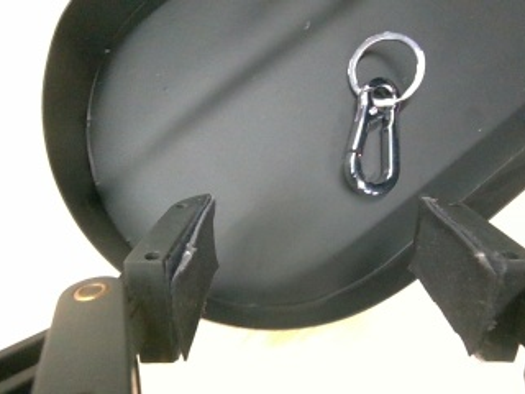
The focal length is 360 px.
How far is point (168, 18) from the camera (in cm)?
15.2
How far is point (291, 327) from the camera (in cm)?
12.9
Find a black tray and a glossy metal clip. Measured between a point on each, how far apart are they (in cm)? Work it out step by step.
Black tray: pixel (199, 100), depth ~ 14.9 cm
Glossy metal clip: pixel (376, 119), depth ~ 15.2 cm
Offset in the image plane ~ 7.5 cm
Depth offset = 15.2 - 14.9 = 0.3 cm
Straight-line distance = sqrt(offset in the image plane**2 + depth offset**2) = sqrt(7.5**2 + 0.3**2) = 7.5 cm
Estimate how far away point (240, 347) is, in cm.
14.0
